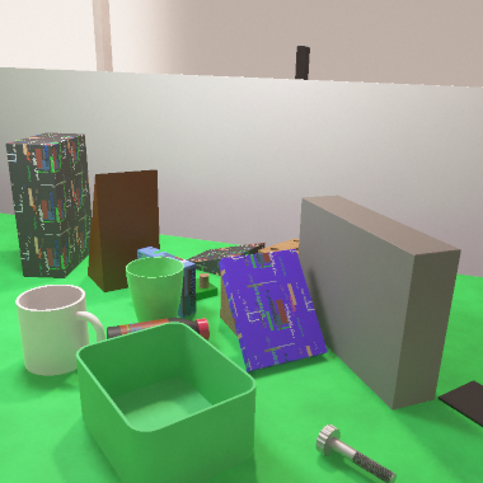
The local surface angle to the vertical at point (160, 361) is 0 degrees.
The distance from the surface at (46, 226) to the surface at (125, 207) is 15 cm.
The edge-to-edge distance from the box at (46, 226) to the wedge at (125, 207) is 3 cm.
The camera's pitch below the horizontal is 18 degrees.
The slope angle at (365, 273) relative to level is 90 degrees.
